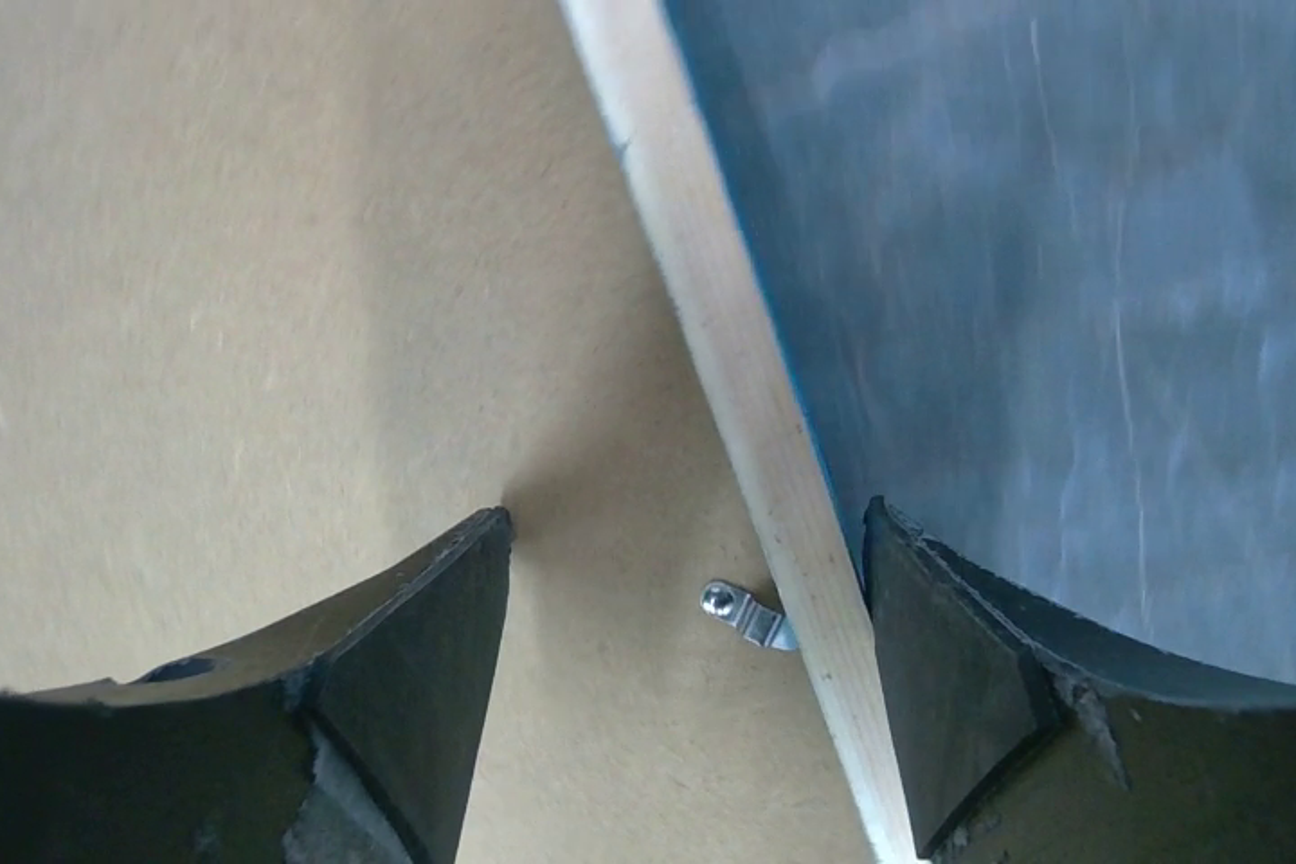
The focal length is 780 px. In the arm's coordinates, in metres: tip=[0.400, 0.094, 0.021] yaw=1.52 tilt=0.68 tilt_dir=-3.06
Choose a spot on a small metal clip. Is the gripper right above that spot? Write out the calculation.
Small metal clip: pixel (729, 603)
Where the gripper would land: (688, 507)
Error right in the picture ~ 0.009 m
Error up in the picture ~ -0.021 m
Picture right, in the arm's axes = (cos(yaw), sin(yaw)) = (cos(1.52), sin(1.52)) = (0.051, 0.999)
Picture up, in the arm's axes = (-sin(yaw), cos(yaw)) = (-0.999, 0.051)
Move = error right * picture right + error up * picture up = 0.009 * (0.051, 0.999) + (-0.021) * (-0.999, 0.051) = (0.021, 0.008) m
Target = tip + move = (0.400, 0.094) + (0.021, 0.008) = (0.421, 0.102) m
Length of the move = sqrt(0.021**2 + 0.008**2) = 0.022 m
Lined up (within 0.02 m)? 0.022 >= 0.02, so no
